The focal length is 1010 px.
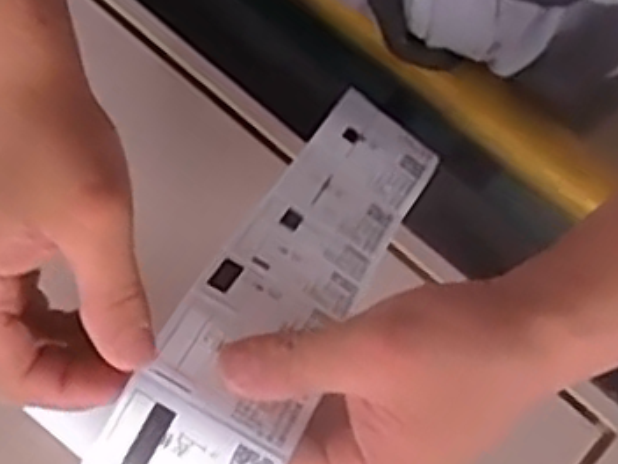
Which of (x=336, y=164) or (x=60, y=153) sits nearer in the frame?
(x=60, y=153)

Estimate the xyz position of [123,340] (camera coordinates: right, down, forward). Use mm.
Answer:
(-64, 38, 344)

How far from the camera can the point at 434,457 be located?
349 mm

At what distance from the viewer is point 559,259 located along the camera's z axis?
392mm

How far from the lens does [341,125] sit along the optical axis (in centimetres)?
54.1

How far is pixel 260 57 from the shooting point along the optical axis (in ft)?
2.16

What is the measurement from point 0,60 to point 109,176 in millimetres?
59

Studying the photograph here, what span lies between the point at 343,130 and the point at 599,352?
21.0 centimetres

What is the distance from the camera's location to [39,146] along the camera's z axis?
33.4 cm

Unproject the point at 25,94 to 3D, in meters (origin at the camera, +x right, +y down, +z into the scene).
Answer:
(-0.098, -0.048, 0.340)

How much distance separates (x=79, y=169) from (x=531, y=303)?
163mm

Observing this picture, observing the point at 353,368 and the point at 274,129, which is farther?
the point at 274,129

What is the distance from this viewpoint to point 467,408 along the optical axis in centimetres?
35.0

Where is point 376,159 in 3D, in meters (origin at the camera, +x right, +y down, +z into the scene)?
(0.034, -0.038, 0.539)

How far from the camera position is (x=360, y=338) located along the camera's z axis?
34.7 centimetres

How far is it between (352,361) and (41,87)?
14.3 centimetres

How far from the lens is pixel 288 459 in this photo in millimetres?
353

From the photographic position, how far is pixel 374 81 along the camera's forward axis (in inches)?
26.10

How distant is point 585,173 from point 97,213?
0.33 meters

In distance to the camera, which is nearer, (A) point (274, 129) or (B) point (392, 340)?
(B) point (392, 340)
